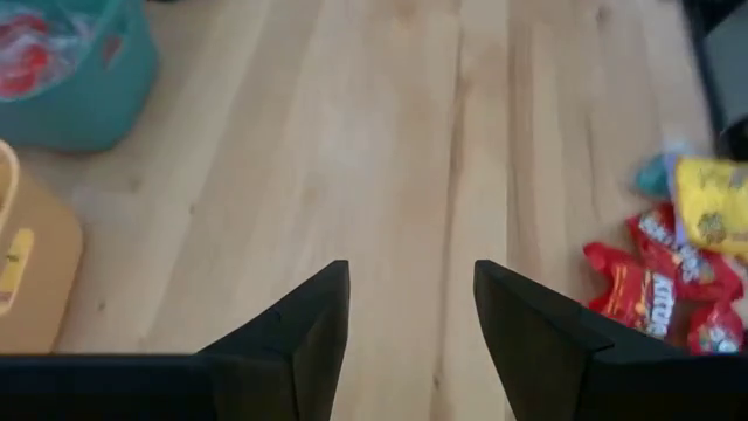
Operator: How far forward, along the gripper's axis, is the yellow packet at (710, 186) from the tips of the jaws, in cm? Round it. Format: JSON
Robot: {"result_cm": 18}
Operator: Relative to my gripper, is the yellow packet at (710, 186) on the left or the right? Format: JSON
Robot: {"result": "right"}
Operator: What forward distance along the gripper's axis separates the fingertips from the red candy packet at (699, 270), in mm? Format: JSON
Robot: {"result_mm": 145}
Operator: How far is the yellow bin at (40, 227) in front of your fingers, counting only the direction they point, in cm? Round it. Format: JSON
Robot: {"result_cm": 10}
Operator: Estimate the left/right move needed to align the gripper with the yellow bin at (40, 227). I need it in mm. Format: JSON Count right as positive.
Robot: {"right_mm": -204}
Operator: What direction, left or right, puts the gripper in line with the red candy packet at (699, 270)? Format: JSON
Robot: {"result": "right"}
